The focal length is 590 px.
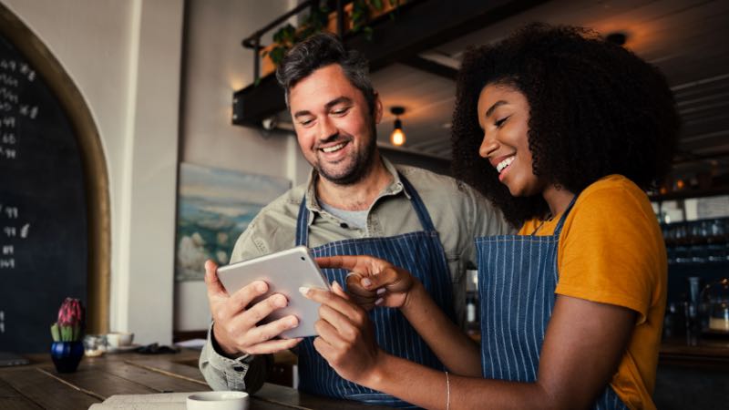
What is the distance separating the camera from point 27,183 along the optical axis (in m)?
3.94

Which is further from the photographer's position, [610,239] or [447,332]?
[447,332]

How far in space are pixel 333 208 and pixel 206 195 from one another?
129 inches

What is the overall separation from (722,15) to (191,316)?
14.2 feet

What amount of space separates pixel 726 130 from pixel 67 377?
7.00 m

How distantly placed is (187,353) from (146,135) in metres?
2.23

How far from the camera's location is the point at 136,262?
4344mm

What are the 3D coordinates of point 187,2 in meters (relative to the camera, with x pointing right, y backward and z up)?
(-1.53, -5.07, 1.76)

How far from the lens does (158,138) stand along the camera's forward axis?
180 inches

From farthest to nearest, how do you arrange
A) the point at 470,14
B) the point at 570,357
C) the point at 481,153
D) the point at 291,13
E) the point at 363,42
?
the point at 291,13, the point at 363,42, the point at 470,14, the point at 481,153, the point at 570,357

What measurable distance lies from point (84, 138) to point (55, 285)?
1.10 meters

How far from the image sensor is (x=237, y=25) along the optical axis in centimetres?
539

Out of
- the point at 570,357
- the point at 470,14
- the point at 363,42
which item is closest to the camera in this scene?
the point at 570,357

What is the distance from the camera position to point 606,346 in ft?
3.29

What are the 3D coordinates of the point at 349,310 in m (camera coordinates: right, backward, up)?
(-0.03, -1.07, -0.19)

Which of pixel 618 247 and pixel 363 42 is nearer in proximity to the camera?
pixel 618 247

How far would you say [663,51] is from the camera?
13.5 feet

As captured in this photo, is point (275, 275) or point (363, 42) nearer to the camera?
point (275, 275)

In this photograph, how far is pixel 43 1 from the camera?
13.7 ft

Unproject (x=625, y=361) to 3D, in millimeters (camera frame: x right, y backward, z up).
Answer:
(474, -1062, -283)

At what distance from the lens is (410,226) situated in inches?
72.4

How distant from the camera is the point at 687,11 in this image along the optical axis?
136 inches

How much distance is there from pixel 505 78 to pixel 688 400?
2.44 meters
